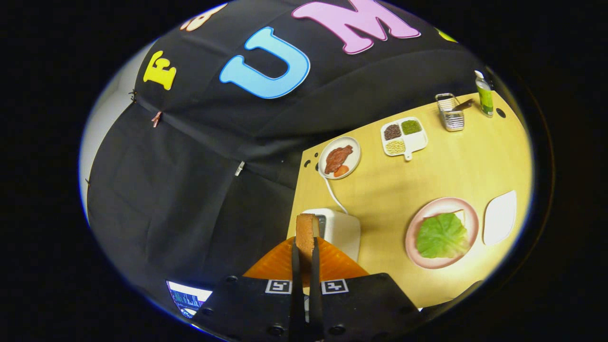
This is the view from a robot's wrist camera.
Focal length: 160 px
delta depth the surface at x=227, y=87 vs the surface at x=258, y=273? [inches] Digits only.

16.5

Of the white toaster located at x=339, y=230 and the surface at x=217, y=241, which is a longer way from the camera?

surface at x=217, y=241

More than 30 inches between the camera and the surface at x=252, y=102?

No

the depth at the surface at x=407, y=156? [inches] Digits only.

15.8

Pick the nearer of the surface at x=282, y=111 and the surface at x=255, y=270.

surface at x=255, y=270

